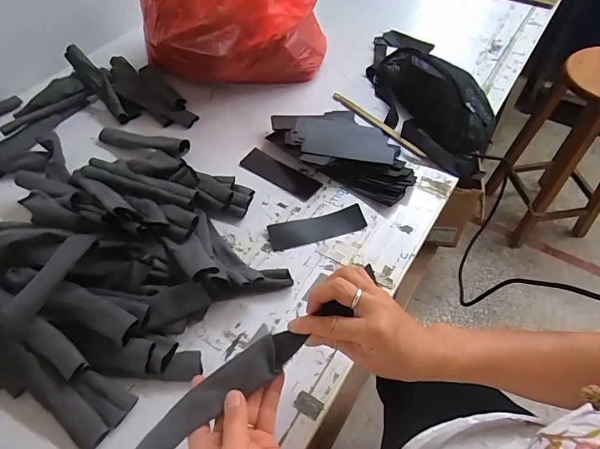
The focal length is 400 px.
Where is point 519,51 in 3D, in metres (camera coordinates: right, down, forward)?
(0.515, -0.406, 0.915)

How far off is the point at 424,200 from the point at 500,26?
661 millimetres

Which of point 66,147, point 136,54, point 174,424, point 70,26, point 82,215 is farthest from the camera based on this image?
point 136,54

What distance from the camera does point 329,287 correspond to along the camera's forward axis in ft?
1.20

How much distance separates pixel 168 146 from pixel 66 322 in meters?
0.33

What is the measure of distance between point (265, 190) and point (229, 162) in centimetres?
9.6

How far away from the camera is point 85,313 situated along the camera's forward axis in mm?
493

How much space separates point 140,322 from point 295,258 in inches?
8.84

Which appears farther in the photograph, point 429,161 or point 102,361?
point 429,161

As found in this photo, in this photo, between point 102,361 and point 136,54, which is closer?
point 102,361

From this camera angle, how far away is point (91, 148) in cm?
75.8

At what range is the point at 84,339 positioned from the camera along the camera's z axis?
496 millimetres

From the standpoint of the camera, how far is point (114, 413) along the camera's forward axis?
1.524 ft

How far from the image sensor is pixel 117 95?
31.04 inches

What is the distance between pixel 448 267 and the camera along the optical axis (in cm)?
145.4

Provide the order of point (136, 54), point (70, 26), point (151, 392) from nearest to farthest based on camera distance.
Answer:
point (151, 392), point (70, 26), point (136, 54)

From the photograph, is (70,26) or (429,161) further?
(70,26)

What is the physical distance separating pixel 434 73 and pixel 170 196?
1.742 ft

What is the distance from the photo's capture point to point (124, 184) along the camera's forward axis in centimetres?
60.6

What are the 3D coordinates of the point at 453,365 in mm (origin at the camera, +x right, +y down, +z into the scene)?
(148, 135, 375)

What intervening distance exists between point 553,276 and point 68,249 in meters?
1.53

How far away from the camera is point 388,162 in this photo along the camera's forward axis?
64.8 centimetres

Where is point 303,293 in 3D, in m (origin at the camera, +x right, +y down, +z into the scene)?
(0.005, 0.097, 0.555)
